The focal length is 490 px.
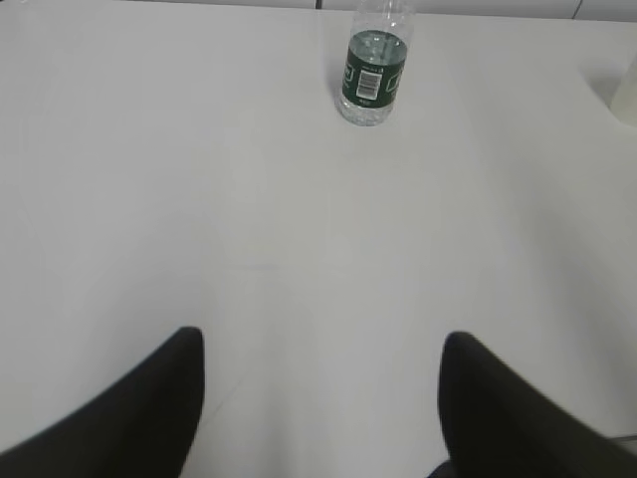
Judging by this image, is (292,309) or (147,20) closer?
(292,309)

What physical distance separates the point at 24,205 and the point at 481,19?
63.1 centimetres

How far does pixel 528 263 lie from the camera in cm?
42.9

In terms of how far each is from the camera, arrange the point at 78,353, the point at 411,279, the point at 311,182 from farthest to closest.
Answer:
the point at 311,182
the point at 411,279
the point at 78,353

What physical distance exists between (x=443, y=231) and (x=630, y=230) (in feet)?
0.58

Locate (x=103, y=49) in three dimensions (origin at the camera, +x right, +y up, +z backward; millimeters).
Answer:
(-263, 212, -603)

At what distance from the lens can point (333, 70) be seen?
0.61 m

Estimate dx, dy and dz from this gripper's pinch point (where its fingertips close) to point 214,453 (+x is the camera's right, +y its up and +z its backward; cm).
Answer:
(-6.9, -11.5, -19.4)

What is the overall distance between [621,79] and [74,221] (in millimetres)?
657

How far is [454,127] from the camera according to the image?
54.5 centimetres

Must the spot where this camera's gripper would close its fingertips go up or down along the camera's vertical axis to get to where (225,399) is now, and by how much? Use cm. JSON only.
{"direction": "down", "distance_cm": 8.9}

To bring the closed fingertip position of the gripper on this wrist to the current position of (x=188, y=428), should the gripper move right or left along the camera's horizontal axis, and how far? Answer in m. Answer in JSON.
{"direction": "left", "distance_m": 0.030}

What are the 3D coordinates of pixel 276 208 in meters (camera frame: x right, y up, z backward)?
(-0.039, 0.013, -0.452)

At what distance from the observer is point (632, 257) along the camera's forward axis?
0.44 meters

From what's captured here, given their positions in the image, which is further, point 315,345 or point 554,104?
point 554,104

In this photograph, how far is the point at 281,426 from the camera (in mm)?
327

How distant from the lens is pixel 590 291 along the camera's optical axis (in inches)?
16.27

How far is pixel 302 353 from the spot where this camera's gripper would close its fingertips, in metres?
0.25

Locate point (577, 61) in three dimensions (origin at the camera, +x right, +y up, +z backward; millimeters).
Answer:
(342, 213, -653)

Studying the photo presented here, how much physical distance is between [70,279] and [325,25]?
473mm

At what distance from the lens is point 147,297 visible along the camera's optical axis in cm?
38.4

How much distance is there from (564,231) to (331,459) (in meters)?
0.30

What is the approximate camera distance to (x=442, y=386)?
0.12m

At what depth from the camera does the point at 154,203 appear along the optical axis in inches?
17.56

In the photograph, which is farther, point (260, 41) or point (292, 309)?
point (260, 41)

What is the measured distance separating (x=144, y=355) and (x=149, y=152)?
8.55 inches

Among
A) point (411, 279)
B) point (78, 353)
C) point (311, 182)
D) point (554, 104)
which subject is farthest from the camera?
point (554, 104)
